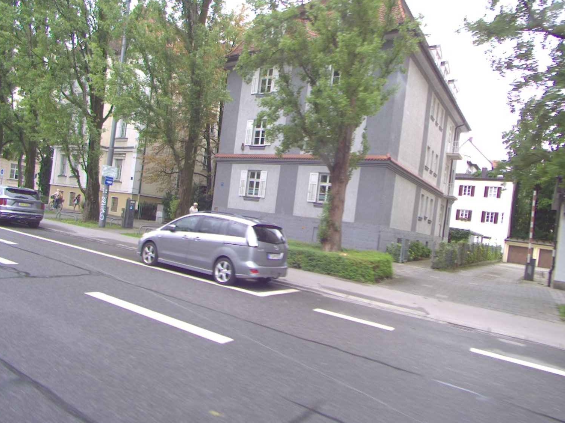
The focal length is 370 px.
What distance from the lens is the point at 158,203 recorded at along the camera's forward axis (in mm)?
33461

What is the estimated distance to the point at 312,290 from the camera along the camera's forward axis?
9.37m

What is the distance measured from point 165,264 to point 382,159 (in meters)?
13.0

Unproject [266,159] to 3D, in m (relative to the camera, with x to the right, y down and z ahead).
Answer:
(-1.01, -3.21, 24.24)

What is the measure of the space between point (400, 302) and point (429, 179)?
19740 millimetres

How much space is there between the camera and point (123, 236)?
17453mm

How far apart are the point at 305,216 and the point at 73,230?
12.0 m

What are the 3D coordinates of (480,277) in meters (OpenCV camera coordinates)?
(8.75, 2.81, 15.81)

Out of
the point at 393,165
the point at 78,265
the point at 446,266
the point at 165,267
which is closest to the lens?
the point at 78,265

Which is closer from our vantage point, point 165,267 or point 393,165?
point 165,267

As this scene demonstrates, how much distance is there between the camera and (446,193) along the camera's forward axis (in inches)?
1229

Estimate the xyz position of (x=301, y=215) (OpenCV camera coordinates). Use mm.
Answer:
(1154, 257, 22469)

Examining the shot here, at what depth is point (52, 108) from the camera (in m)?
23.1

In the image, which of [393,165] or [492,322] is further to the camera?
[393,165]

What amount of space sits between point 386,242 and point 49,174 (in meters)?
41.8

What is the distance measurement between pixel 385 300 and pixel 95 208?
65.5 ft

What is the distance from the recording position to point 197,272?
10005 millimetres

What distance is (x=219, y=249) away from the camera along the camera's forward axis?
885cm

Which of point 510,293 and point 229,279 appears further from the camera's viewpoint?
point 510,293

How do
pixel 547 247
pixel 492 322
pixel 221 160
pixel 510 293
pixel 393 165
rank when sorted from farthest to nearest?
pixel 547 247
pixel 221 160
pixel 393 165
pixel 510 293
pixel 492 322

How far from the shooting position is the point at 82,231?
1769 centimetres

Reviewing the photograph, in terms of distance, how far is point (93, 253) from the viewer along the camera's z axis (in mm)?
11297

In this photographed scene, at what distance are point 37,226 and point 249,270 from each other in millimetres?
13974
